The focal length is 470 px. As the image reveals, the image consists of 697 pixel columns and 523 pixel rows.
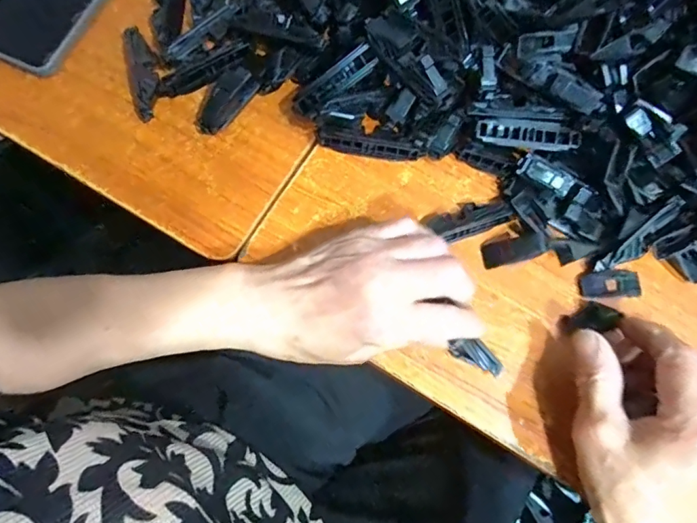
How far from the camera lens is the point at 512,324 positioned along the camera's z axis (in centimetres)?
33.0

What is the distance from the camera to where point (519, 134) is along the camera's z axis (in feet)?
1.119

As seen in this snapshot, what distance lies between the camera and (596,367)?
27.8 cm

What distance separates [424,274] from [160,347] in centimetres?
17.2

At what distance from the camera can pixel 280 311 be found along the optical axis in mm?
277

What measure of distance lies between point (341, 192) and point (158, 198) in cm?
13.7

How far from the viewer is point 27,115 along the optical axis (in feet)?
1.207

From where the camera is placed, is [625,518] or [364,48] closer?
[625,518]

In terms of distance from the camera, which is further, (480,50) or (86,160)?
(86,160)

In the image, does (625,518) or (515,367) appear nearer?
(625,518)

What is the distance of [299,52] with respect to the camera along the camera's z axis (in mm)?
358

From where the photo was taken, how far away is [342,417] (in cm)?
44.2

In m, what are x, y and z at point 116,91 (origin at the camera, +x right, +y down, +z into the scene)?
(-0.183, -0.135, 0.370)

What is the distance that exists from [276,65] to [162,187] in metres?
0.128

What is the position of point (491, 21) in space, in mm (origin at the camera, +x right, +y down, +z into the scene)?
(98, -164, 320)

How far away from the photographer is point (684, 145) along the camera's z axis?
1.026ft

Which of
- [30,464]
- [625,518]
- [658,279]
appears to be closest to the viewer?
[30,464]

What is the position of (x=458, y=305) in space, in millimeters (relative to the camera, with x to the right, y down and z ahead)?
(67, 27, 286)

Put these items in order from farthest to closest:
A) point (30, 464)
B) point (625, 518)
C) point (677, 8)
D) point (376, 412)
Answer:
1. point (376, 412)
2. point (677, 8)
3. point (625, 518)
4. point (30, 464)

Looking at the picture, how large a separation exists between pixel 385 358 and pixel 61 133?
30.0 cm

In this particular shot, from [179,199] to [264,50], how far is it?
13.5cm

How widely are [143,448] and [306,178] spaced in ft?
0.680

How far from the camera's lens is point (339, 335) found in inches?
10.33
